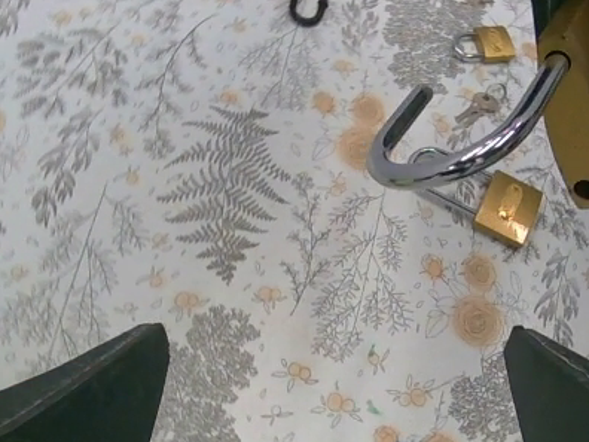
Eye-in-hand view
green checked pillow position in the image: Green checked pillow not visible
the spot at (x=336, y=155) range from camera (centimeters): 49.3
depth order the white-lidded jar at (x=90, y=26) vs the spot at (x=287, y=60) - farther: Not found
sensor-to-open steel shackle at (x=487, y=152) distance (centimeters): 16.7
